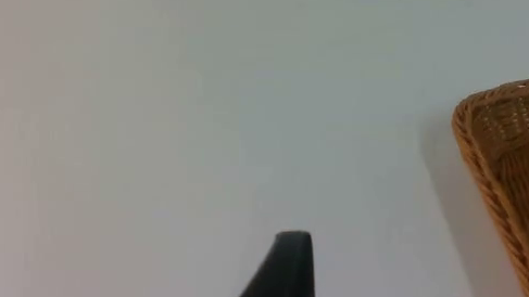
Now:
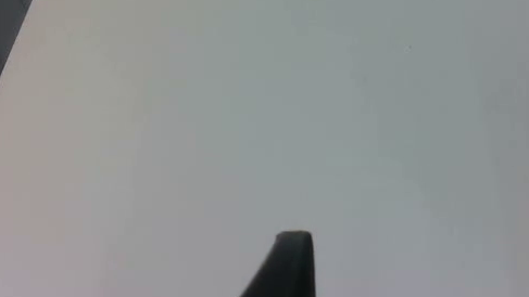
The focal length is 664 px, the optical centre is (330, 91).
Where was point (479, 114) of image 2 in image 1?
[372, 252]
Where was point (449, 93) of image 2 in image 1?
[343, 232]
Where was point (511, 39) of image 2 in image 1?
[397, 170]
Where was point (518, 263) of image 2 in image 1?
out of view
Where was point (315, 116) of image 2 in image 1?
[217, 266]
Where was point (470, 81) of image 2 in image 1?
[363, 217]
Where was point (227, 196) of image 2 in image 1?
out of view
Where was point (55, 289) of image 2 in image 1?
out of view
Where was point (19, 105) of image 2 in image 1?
out of view
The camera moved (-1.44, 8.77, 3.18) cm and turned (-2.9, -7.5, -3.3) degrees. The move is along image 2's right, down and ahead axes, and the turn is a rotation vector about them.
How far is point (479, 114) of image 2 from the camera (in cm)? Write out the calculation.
Same point in image 1: (372, 252)
Lens distortion: small
Without the rotation = (372, 252) rotated by (2.9, 7.5, 3.3) degrees = (451, 224)
Shift in y = 224 - 114 = 110 px
Pixels from centre = 224 - 91 = 133 px
Depth = (focal length × move down - pixels from centre × move ahead) / shift = (664 × 8.77 - 133 × 3.18) / 110 = (5823.28 - 422.94) / 110 = 5400.34 / 110 = 49.1 cm
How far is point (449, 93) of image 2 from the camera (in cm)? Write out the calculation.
Same point in image 1: (343, 232)
Lens distortion: small
Without the rotation = (343, 232) rotated by (2.9, 7.5, 3.3) degrees = (423, 201)
Shift in y = 201 - 93 = 108 px
Pixels from centre = 201 - 91 = 110 px
Depth = (focal length × move down - pixels from centre × move ahead) / shift = (664 × 8.77 - 110 × 3.18) / 108 = (5823.28 - 349.8) / 108 = 5473.48 / 108 = 50.7 cm
